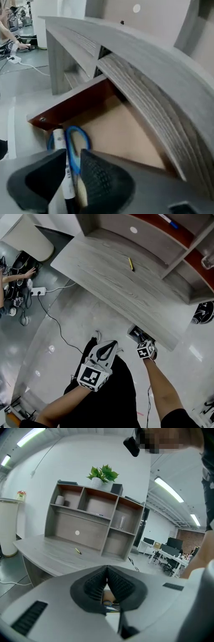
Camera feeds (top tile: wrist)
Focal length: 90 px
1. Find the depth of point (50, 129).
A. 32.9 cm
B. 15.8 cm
B.
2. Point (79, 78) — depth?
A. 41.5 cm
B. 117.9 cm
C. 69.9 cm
C.
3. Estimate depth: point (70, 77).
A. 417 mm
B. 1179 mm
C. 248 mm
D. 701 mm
D.
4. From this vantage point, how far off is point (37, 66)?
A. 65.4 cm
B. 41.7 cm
A.
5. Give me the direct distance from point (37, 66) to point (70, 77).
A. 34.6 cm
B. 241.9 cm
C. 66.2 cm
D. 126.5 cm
A.
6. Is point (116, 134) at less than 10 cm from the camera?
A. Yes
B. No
B.
